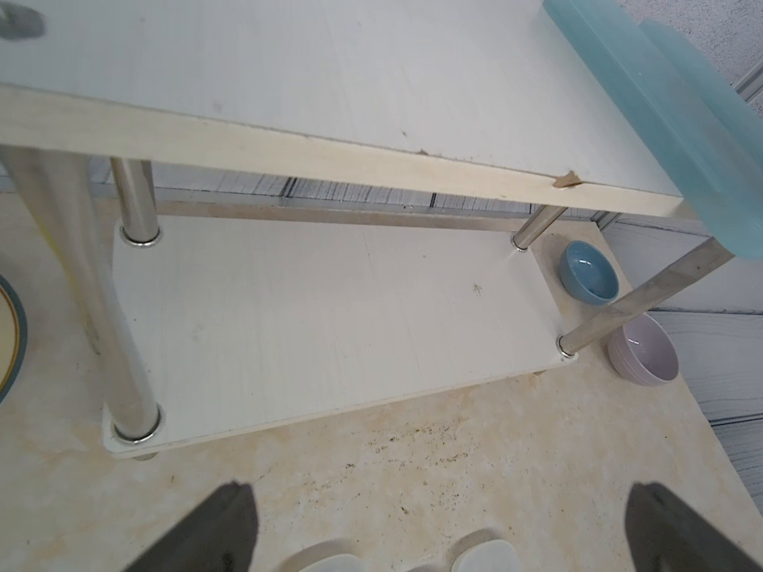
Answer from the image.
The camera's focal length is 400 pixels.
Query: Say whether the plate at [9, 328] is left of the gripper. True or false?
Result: true
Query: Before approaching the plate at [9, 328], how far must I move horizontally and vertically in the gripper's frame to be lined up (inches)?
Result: 13.1 to the left, then 3.8 down
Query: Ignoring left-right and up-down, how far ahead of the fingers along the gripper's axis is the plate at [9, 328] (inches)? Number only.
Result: 8.0
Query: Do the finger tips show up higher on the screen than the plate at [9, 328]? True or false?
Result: false
